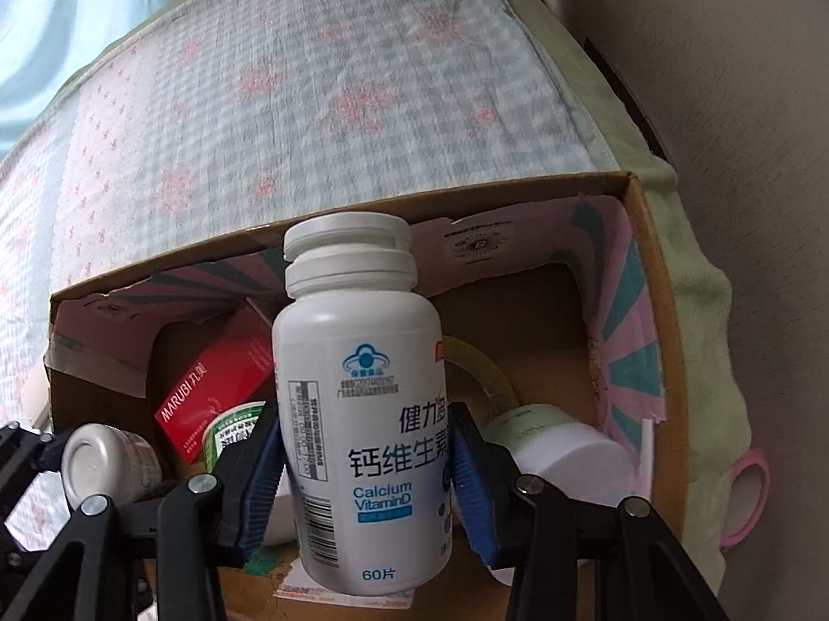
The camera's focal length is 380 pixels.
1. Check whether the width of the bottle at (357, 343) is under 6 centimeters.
yes
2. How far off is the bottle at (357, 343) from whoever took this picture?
8.7 centimeters
